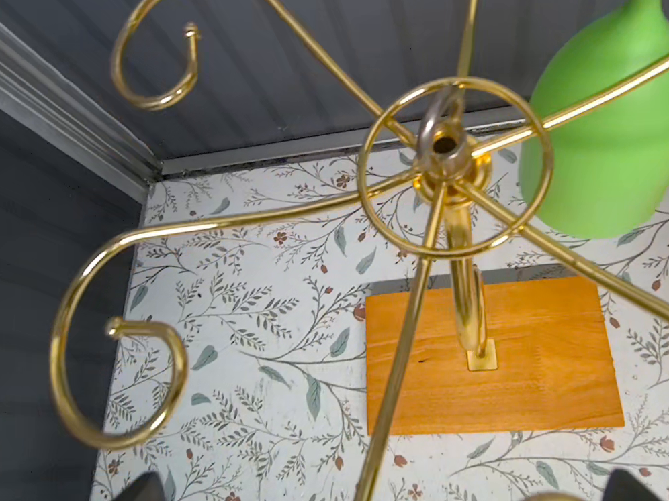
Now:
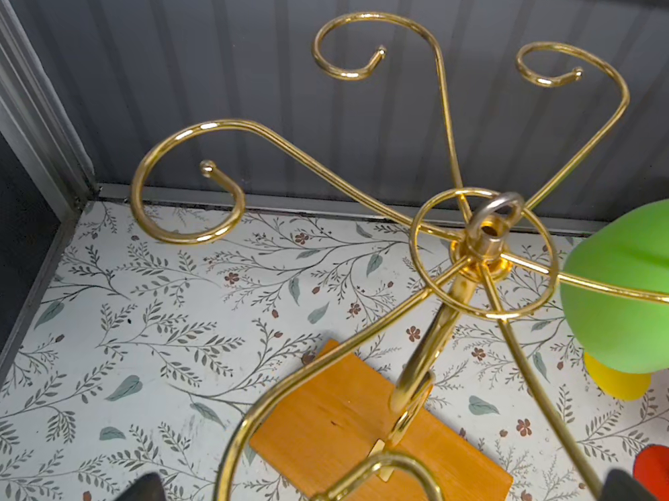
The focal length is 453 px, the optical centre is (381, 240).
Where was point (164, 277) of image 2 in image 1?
[221, 247]
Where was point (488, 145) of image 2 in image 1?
[542, 19]
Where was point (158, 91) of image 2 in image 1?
[163, 67]
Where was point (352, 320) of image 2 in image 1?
[402, 265]
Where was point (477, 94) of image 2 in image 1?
out of view
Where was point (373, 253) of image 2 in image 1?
hidden
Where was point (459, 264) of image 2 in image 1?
moved
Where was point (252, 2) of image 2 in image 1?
out of view
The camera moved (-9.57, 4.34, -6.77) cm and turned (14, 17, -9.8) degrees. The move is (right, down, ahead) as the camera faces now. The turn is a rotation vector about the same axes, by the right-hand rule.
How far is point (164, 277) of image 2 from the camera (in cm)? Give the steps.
Match in image 1: (221, 247)
Lens distortion: small
Without the rotation = (221, 247) rotated by (-14, -17, 9.8) degrees = (29, 325)
Shift in x = 29 − 164 = -135 px
Pixels from centre = 29 − 381 = -352 px
Depth = (focal length × move right − pixels from centre × move ahead) / shift = (453 × (-9.57) − (-352) × (-6.77)) / (-135) = (-4335.21 − 2383.04) / (-135) = -6718.25 / (-135) = 49.8 cm
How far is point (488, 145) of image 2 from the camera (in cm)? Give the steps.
Match in image 1: (542, 19)
Lens distortion: small, but non-square pixels can throw off triangulation
Depth by eye ≈ 55.4 cm
